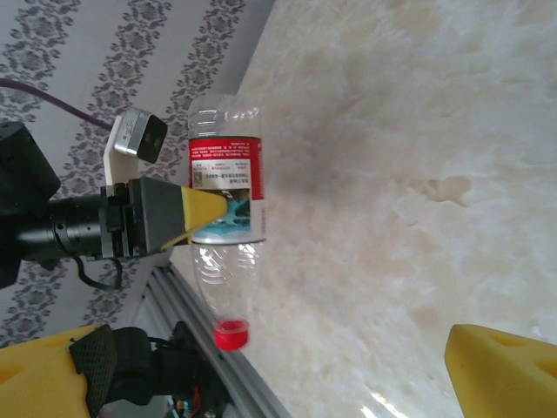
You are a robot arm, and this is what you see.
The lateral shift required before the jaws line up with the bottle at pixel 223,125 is 4.5 cm to the left.
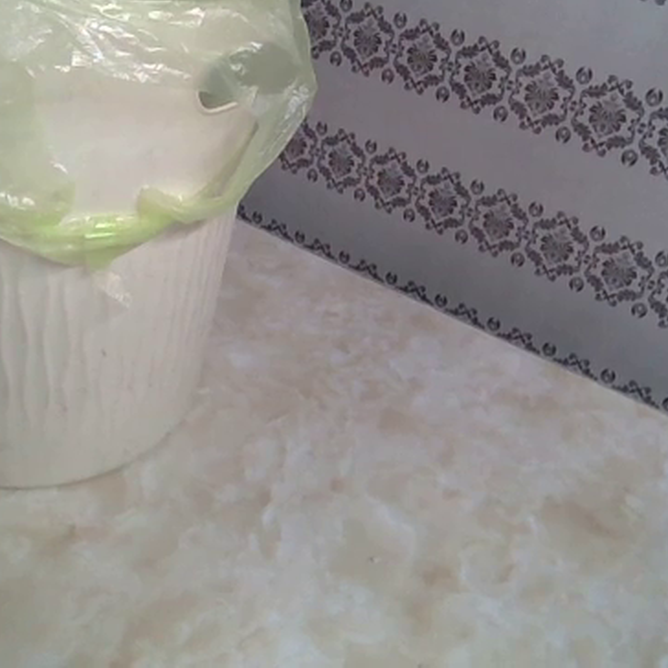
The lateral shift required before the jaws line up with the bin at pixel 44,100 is 11.0 cm to the left.
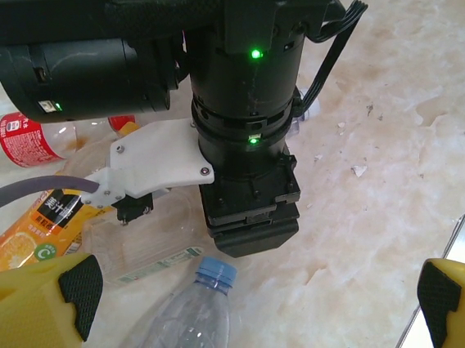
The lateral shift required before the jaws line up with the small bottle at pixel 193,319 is 4.9 cm to the left.
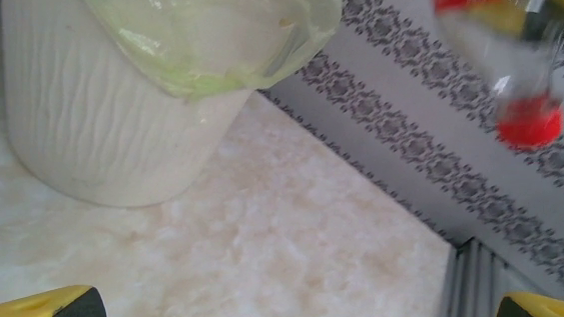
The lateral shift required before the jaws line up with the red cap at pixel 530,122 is 11.8 cm to the right.
